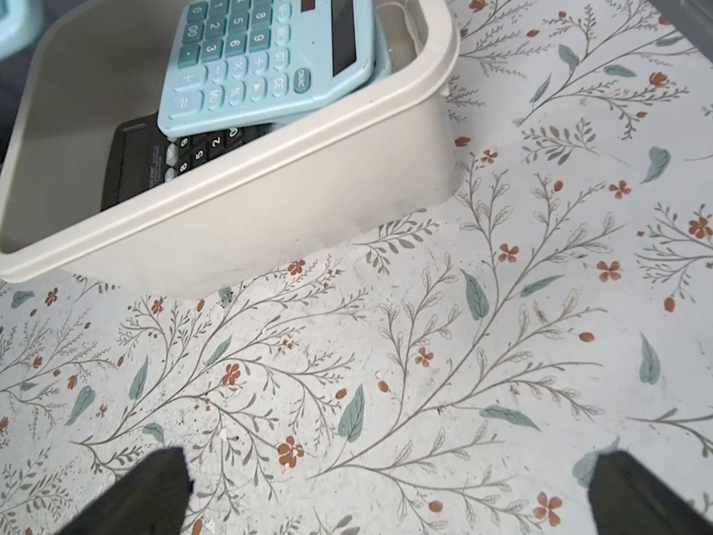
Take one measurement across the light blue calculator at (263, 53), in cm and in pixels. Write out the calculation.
Actual size: about 14.8 cm
Edge pixels: (163, 89), (374, 14)
Size in the image = sqrt((374 - 163)^2 + (89 - 14)^2) = 224 px
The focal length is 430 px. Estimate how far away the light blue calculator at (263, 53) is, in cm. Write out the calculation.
Distance = focal length * actual size / size in the image = 430 * 14.8 / 224 = 28.4 cm
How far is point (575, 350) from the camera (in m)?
0.264
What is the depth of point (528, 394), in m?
0.263
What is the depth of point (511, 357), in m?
0.275
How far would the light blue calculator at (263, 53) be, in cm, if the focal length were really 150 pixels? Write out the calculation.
Distance = focal length * actual size / size in the image = 150 * 14.8 / 224 = 9.9 cm
